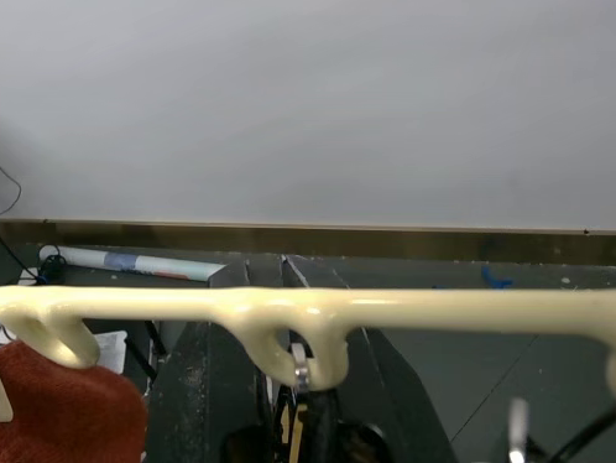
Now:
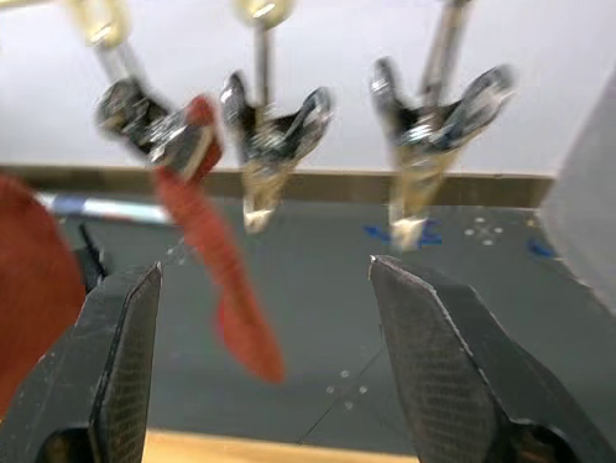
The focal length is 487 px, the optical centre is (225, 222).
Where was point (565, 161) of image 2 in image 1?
out of view
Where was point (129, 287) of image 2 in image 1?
on the gripper
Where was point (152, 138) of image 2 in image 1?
moved
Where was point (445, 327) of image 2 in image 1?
on the gripper
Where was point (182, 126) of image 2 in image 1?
moved
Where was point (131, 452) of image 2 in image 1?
on the gripper
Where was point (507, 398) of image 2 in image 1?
on the gripper
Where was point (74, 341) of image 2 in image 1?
on the gripper
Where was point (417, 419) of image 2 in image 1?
on the gripper
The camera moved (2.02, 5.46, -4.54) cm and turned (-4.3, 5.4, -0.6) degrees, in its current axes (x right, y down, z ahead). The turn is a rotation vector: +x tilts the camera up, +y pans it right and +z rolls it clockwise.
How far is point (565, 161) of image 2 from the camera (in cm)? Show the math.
In image 1: out of view, so can't triangulate
Depth by eye ≈ 99.1 cm
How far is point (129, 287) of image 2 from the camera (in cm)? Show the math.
In image 1: it moves with the camera, so can't triangulate
Depth by eye ≈ 8.2 cm
